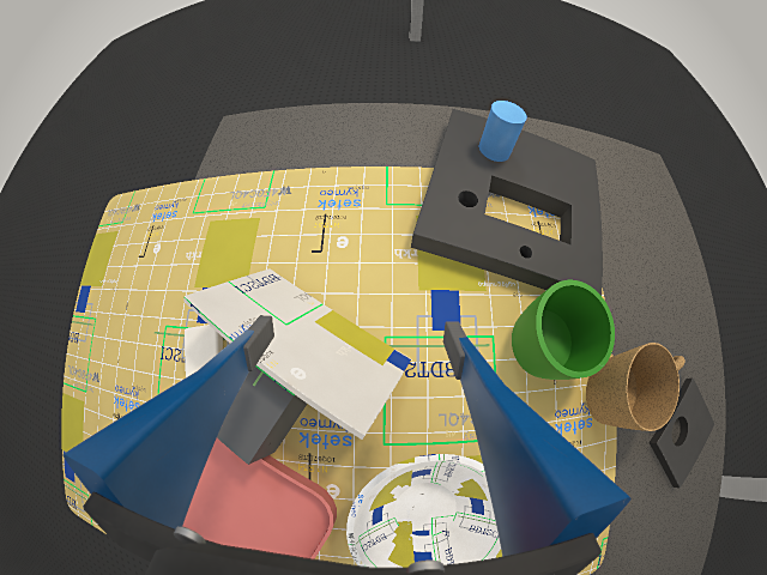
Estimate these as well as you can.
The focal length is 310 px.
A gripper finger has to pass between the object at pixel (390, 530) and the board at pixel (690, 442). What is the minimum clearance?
19 cm.
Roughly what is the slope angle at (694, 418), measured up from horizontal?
0 deg.
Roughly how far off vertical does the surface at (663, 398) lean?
3 deg.
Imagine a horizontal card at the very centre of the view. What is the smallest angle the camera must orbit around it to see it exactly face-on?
20 deg.
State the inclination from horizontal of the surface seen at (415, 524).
0 deg.
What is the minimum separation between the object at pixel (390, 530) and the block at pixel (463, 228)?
16 cm.
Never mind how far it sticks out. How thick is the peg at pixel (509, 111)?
3 cm.
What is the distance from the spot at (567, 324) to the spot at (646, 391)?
11 cm.
